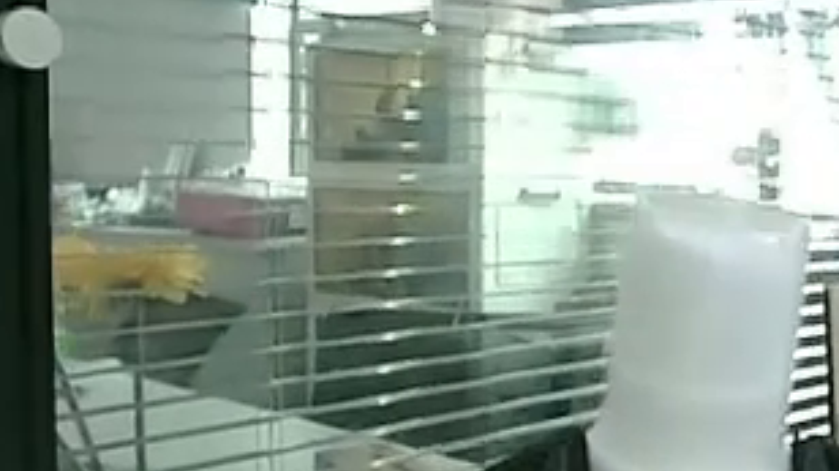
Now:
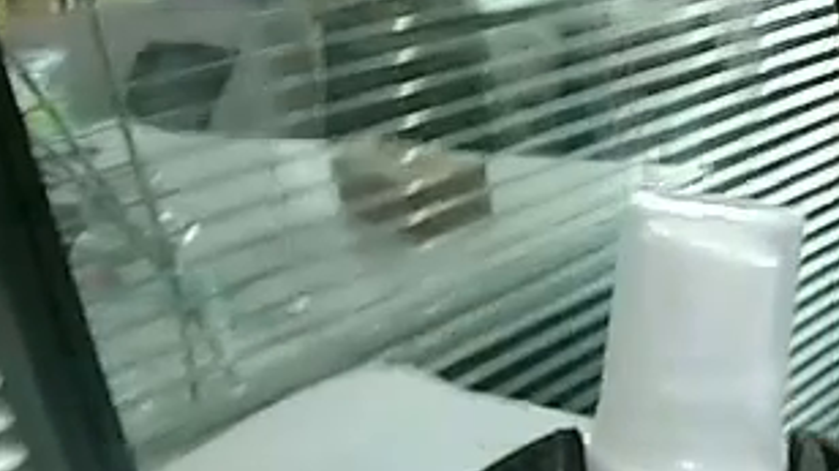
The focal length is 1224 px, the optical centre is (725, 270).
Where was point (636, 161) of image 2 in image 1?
hidden
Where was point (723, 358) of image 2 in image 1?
moved
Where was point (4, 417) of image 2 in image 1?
out of view
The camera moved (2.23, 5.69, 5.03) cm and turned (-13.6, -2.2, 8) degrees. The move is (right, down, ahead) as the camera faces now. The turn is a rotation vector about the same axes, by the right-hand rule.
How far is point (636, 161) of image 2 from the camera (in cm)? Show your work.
Same point in image 1: hidden, so can't triangulate
Depth by eye ≈ 103.8 cm
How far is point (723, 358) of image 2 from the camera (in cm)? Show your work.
Same point in image 1: it moved, so can't triangulate
Depth by eye ≈ 13.0 cm
